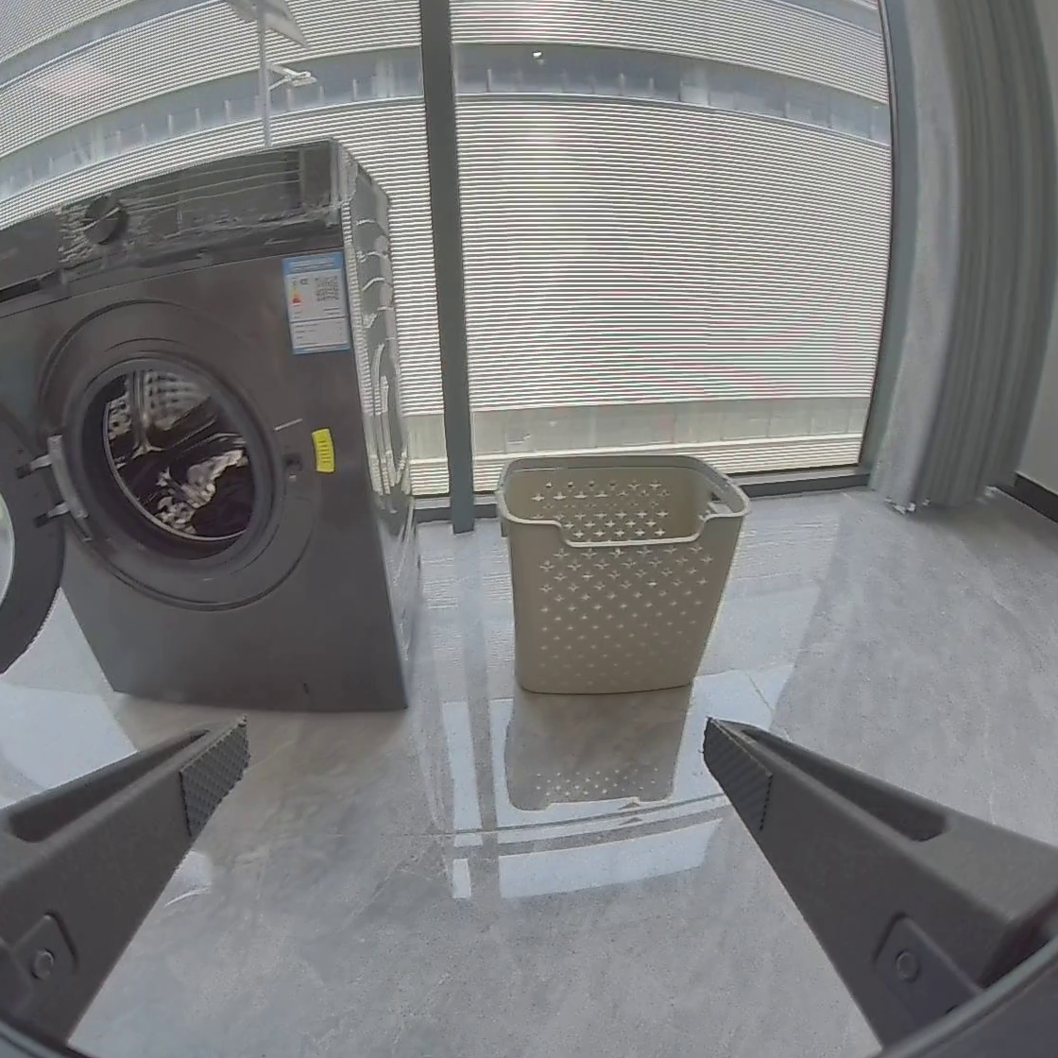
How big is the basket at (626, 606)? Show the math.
True span ≈ 41.8 cm
Edges: (621, 454), (629, 690)
Apparent span = √((629 − 621)² + (690 − 454)²) = 236 px
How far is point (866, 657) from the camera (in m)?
0.76
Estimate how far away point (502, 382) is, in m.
1.33
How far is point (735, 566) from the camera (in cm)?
110.0
